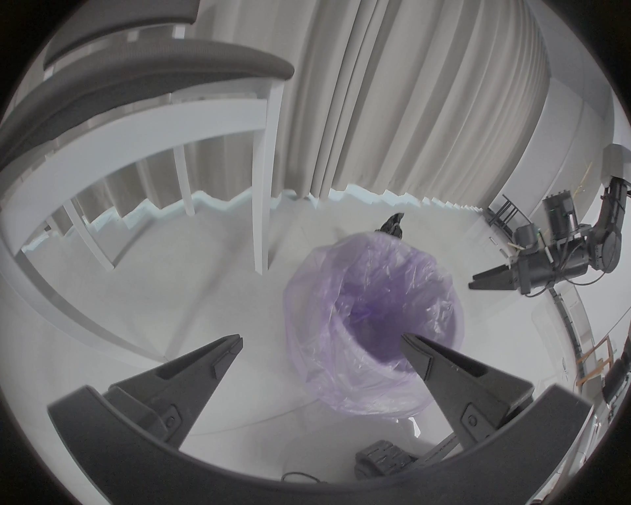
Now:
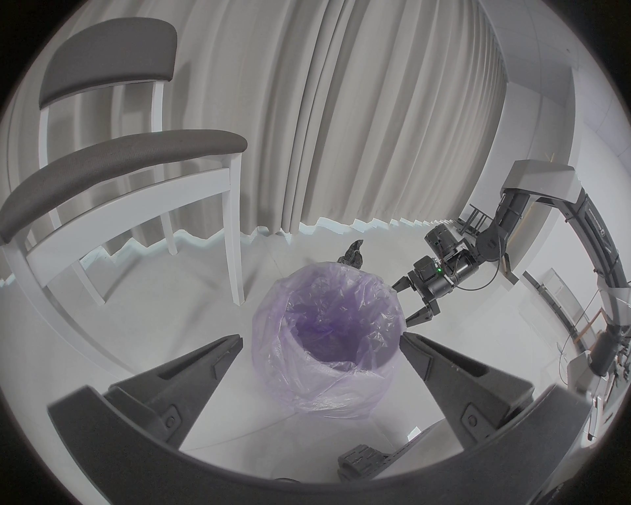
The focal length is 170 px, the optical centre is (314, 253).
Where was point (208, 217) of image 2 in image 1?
[231, 177]
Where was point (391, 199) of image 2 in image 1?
[427, 174]
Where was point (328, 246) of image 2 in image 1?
[358, 216]
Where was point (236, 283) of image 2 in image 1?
[261, 249]
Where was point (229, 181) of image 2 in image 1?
[266, 117]
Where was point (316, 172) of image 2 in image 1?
[353, 133]
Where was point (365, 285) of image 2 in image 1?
[416, 264]
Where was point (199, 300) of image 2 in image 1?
[217, 267]
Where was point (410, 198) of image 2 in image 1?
[446, 177]
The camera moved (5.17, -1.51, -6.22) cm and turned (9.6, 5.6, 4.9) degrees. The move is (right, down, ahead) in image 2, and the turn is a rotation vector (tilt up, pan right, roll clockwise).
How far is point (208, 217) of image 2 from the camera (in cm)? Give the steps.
In image 1: (231, 177)
Lens distortion: too large to triangulate
Depth ≈ 61.1 cm
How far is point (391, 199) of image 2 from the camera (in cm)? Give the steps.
In image 1: (427, 174)
Lens distortion: too large to triangulate
Depth ≈ 113.4 cm
